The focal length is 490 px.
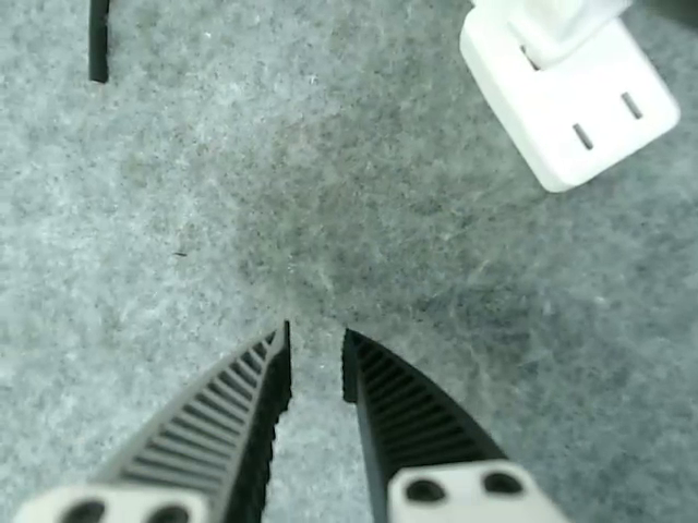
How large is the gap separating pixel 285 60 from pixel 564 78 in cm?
6.7

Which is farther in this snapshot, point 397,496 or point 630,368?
point 630,368

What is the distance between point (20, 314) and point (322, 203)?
9.6 centimetres

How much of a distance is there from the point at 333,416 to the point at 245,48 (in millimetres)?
100

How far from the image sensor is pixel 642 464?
122 millimetres

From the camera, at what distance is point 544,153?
10.4 centimetres

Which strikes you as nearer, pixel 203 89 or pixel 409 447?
pixel 409 447

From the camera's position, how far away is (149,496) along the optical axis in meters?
0.07

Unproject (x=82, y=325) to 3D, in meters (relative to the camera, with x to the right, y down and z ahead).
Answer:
(-0.074, 0.020, 0.143)

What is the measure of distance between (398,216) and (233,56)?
6.0 cm

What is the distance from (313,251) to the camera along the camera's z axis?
0.429ft

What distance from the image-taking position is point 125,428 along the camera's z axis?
143 millimetres

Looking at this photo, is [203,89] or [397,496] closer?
[397,496]

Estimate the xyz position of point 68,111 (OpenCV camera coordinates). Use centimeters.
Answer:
(-7.5, -4.1, 13.9)

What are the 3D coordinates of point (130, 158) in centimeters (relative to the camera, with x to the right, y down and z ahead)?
(-5.7, -2.7, 13.7)

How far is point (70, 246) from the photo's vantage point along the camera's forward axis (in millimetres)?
142

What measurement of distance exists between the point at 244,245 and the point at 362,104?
0.05 metres

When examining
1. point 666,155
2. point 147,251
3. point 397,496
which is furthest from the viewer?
point 147,251

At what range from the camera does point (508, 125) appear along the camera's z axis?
4.53 inches

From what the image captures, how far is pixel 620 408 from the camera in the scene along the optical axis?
12.1 cm

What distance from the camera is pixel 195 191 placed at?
0.443ft

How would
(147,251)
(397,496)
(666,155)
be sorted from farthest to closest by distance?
(147,251) → (666,155) → (397,496)

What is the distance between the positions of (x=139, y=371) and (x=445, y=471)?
0.10 metres
